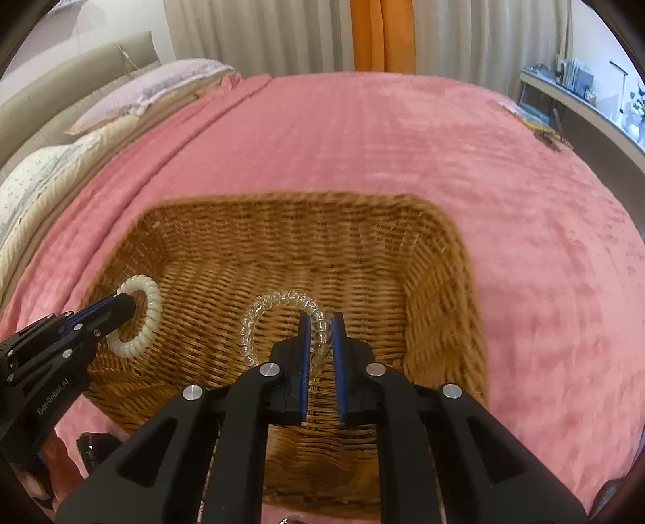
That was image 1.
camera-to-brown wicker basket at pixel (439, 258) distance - 145 mm
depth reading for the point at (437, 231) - 150 mm
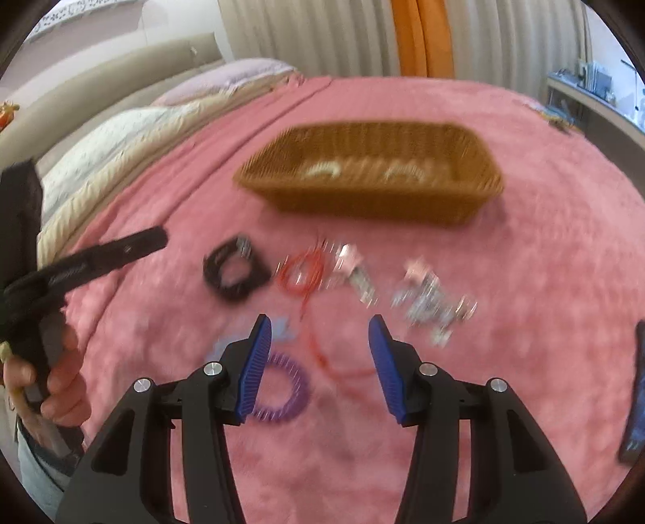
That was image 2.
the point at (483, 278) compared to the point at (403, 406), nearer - the point at (403, 406)
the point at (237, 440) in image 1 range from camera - 46 mm
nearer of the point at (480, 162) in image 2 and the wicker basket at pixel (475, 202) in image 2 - the wicker basket at pixel (475, 202) in image 2
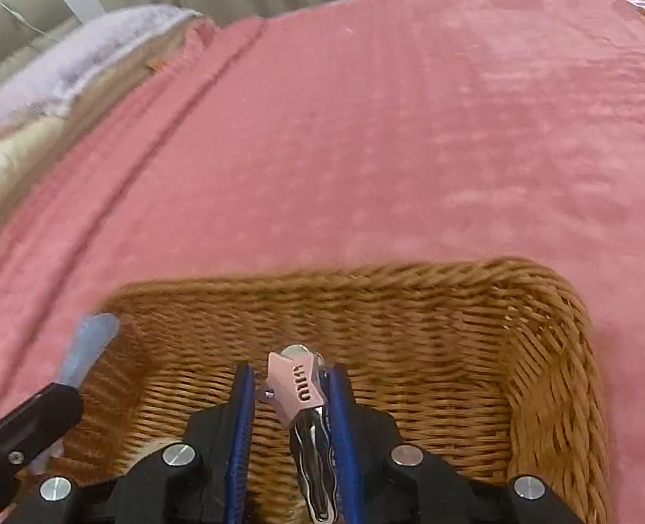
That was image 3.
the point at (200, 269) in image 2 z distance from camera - 254 mm
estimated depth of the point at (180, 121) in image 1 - 588 mm
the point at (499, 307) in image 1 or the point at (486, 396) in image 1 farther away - the point at (499, 307) in image 1
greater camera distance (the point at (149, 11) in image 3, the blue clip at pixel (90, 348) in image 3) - the point at (149, 11) in image 3
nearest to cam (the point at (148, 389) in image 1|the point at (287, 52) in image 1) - the point at (148, 389) in image 1
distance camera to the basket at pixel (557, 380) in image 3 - 138 mm
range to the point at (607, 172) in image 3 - 262 mm
